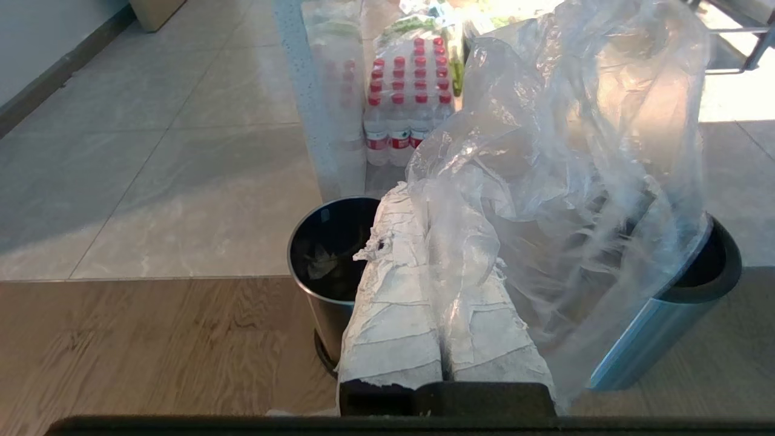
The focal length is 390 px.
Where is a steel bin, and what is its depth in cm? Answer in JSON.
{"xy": [696, 303], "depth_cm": 49.4}
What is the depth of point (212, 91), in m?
1.475
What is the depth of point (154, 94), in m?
1.488
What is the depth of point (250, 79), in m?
1.522
